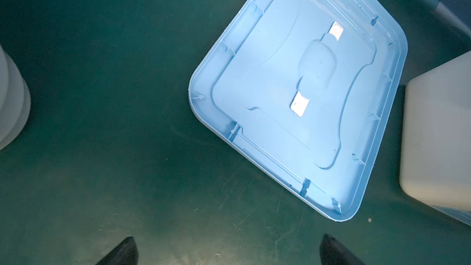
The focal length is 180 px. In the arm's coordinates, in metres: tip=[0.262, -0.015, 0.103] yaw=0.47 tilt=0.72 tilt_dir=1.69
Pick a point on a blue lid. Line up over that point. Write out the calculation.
Blue lid: pixel (293, 84)
Where the gripper would land: (198, 211)
Gap right in the picture ~ 0.116 m
Gap up in the picture ~ 0.138 m
Picture right, in the arm's axes = (cos(yaw), sin(yaw)) = (cos(0.47), sin(0.47)) = (0.892, 0.453)
Picture up, in the arm's axes = (-sin(yaw), cos(yaw)) = (-0.453, 0.892)
Move = gap right * picture right + gap up * picture up = 0.116 * (0.892, 0.453) + 0.138 * (-0.453, 0.892) = (0.041, 0.176) m
Target = tip + move = (0.262, -0.015) + (0.041, 0.176) = (0.303, 0.161) m
Length of the move = sqrt(0.041**2 + 0.176**2) = 0.181 m
Lined up already (within 0.02 m)? 0.181 >= 0.02, so no
